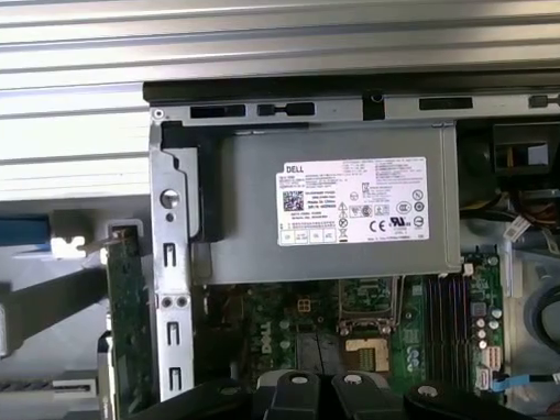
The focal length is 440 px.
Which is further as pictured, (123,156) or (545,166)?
(123,156)

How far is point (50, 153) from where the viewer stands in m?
0.380

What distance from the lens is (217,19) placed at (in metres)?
0.377

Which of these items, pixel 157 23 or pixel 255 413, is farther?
pixel 157 23

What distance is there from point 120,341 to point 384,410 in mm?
256

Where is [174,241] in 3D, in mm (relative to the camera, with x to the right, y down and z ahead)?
(-50, 15, 208)

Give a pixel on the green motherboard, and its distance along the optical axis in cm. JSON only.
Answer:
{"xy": [297, 324], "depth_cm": 36.5}

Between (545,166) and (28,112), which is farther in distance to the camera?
(28,112)

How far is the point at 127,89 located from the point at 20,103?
0.095 m

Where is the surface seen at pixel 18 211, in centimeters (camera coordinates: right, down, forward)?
(-22.7, 0.1, 37.8)

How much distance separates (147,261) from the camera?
37.5 cm

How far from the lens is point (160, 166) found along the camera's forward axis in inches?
8.21

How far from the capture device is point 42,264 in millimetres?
373

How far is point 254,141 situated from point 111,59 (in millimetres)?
226

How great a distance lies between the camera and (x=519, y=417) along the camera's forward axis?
0.302 feet

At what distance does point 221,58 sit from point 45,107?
159 millimetres

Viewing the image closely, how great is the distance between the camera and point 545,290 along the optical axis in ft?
1.231

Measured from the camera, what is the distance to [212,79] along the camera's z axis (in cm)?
21.3
